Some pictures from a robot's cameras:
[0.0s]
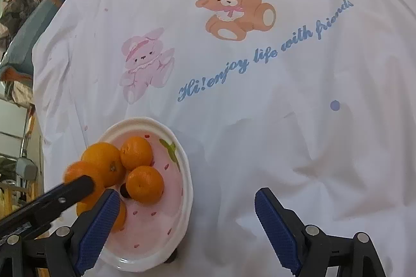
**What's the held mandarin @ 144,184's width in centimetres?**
about 5 centimeters

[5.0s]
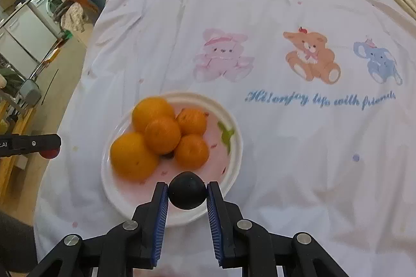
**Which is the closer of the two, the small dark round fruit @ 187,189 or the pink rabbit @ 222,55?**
the small dark round fruit

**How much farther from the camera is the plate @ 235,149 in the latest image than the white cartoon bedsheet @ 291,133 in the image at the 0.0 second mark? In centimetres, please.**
6 centimeters

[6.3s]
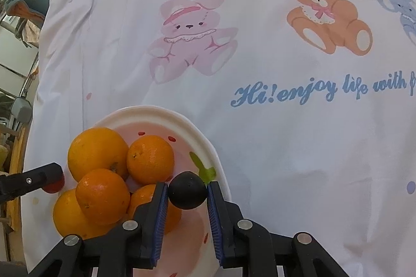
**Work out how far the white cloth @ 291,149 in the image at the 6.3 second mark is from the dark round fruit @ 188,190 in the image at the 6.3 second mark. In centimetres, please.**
about 8 centimeters

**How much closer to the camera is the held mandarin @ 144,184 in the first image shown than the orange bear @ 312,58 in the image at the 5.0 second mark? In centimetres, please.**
6 centimeters

